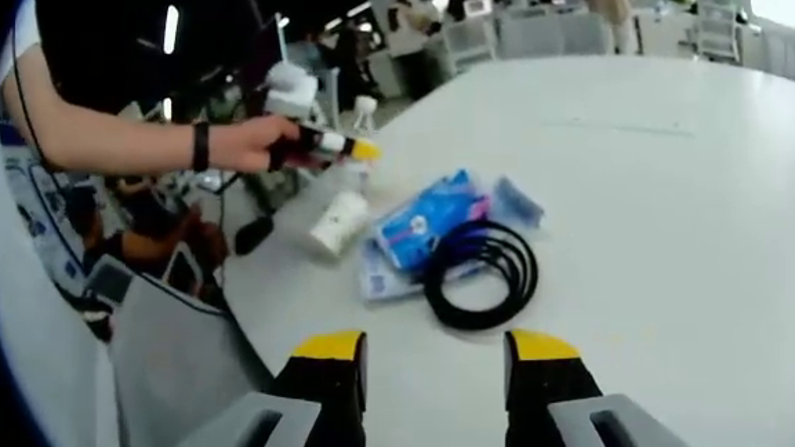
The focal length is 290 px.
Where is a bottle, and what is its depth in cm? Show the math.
Pixel: (341, 217)
Endpoints: (323, 248), (360, 196)
Apparent size = sqrt((360 - 323)^2 + (248 - 196)^2) = 64 px
Actual size ≈ 8.3 cm
Distance from the camera = focal length * actual size / apparent size = 290 * 8.3 / 64 = 37.6 cm
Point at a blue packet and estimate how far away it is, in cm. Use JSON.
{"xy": [427, 220], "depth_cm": 34.2}
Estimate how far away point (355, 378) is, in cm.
7.4
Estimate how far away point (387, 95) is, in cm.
411.1
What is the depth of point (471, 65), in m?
2.829
